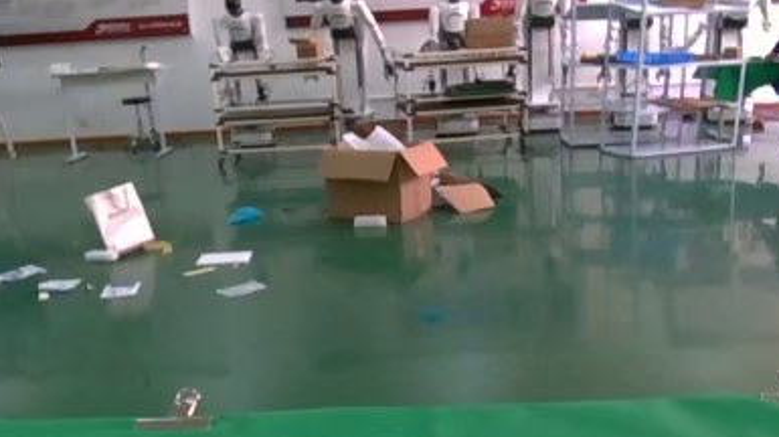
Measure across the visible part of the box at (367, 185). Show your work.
Actual size ≈ 58.4 cm
Opposite edges: (327, 187), (432, 182)
Apparent size = √((432 − 327)² + (187 − 182)²) = 105 px
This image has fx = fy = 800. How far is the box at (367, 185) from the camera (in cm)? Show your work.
Distance from the camera = focal length × actual size ÷ apparent size = 800 × 58.4 ÷ 105 = 445.0 cm
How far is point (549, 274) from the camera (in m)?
3.75
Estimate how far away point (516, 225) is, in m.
4.57
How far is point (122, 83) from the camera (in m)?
6.78
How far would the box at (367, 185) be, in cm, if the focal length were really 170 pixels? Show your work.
Distance from the camera = focal length × actual size ÷ apparent size = 170 × 58.4 ÷ 105 = 94.6 cm
